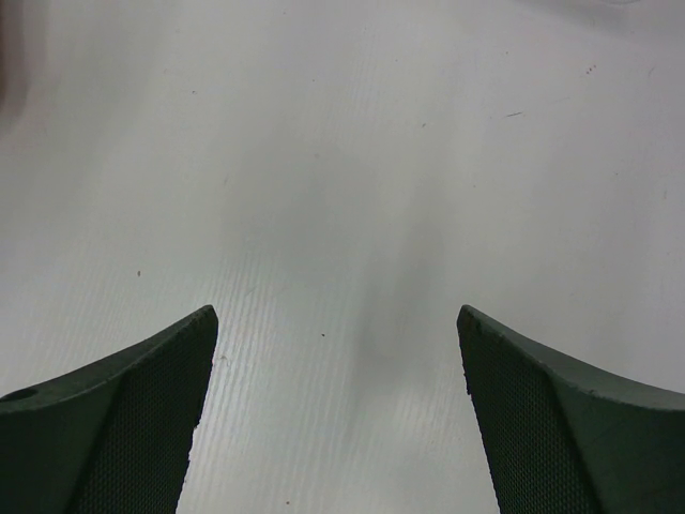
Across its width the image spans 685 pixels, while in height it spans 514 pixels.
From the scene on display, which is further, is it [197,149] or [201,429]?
[197,149]

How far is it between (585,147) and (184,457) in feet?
0.970

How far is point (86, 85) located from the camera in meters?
0.312

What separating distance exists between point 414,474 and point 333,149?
0.710 feet

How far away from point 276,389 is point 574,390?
21.7 centimetres

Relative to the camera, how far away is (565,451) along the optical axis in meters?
0.077

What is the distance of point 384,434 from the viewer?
25.8 cm

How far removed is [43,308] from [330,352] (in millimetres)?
200

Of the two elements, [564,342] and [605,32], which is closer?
[564,342]

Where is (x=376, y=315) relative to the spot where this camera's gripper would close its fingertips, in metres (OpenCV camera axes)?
(0.025, 0.016, 0.121)

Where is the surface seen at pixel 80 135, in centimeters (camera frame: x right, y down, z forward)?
(-19.1, -9.0, 30.5)

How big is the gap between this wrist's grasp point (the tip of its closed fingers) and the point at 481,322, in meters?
0.050

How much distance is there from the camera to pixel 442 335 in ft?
0.870

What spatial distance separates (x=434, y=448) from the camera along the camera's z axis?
10.03 inches

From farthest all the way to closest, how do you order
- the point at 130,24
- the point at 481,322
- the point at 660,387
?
the point at 130,24 → the point at 660,387 → the point at 481,322

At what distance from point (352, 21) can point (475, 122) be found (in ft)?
0.389

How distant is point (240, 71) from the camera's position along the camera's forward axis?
306 mm

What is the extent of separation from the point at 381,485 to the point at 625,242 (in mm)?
218

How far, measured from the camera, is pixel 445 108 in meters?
0.291

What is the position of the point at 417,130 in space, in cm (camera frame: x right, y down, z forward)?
(5.4, -8.8, 28.9)

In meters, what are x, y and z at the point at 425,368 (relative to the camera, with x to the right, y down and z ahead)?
(0.053, 0.070, 0.263)

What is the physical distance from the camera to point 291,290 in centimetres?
27.6

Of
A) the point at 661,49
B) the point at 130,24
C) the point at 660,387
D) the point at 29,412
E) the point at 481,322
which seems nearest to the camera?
the point at 29,412

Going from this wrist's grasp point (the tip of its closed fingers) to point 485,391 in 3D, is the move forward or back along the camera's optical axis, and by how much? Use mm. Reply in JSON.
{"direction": "back", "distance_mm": 29}

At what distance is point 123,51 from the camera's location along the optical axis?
1.034 feet

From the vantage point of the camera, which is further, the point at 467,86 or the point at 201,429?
the point at 467,86

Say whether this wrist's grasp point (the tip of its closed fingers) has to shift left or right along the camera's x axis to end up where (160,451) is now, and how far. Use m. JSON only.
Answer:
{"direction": "left", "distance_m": 0.042}
